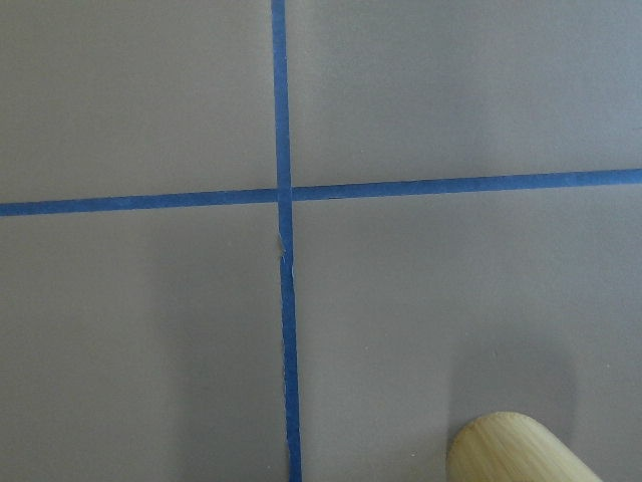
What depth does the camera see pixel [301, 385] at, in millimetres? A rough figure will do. 335
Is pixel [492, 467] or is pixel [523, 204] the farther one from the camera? pixel [523, 204]
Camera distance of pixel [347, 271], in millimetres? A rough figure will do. 335
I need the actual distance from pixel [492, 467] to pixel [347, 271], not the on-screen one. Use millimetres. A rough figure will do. 150
